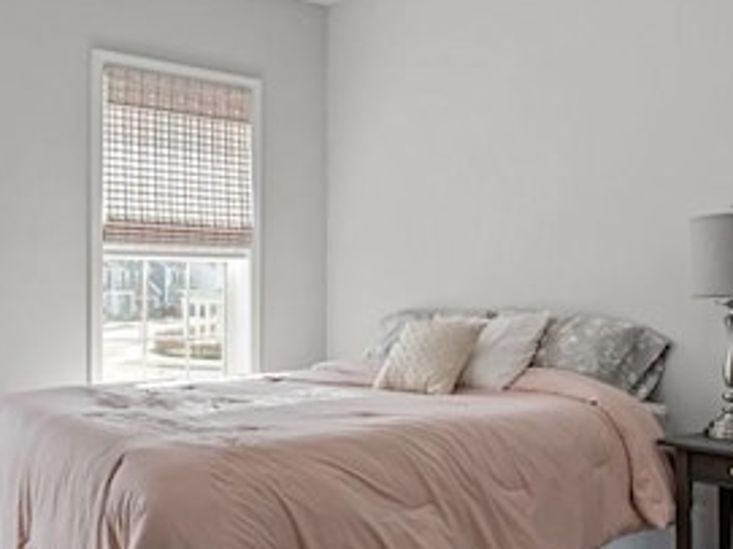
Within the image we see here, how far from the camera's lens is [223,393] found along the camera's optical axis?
10.1ft

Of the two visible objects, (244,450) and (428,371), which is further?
(428,371)

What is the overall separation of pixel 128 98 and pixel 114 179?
41cm

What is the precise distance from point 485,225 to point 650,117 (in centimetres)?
86

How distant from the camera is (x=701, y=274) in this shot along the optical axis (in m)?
2.90

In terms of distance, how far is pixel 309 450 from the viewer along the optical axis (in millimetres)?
2067

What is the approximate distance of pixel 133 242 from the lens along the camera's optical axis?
159 inches

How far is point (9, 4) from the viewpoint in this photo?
3.63 metres

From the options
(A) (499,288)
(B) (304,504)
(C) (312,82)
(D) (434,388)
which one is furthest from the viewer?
(C) (312,82)

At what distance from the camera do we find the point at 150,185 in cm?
412

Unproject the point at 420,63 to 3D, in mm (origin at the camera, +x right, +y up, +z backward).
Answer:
(244, 1049, -4361)

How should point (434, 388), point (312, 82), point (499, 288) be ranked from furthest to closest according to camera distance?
point (312, 82)
point (499, 288)
point (434, 388)

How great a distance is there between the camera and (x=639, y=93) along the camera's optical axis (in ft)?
11.4

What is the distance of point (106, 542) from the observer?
1.77 meters

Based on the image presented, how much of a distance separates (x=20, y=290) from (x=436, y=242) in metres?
2.00

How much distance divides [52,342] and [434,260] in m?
1.88

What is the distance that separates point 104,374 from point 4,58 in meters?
1.52

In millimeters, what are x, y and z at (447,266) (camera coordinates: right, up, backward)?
(369, 33, -4178)

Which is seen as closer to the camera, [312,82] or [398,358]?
[398,358]

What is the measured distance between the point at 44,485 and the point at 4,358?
160cm

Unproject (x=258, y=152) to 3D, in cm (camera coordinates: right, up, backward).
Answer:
(-60, 66, -456)

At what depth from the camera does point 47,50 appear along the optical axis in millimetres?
3737

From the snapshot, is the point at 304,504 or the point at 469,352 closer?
the point at 304,504
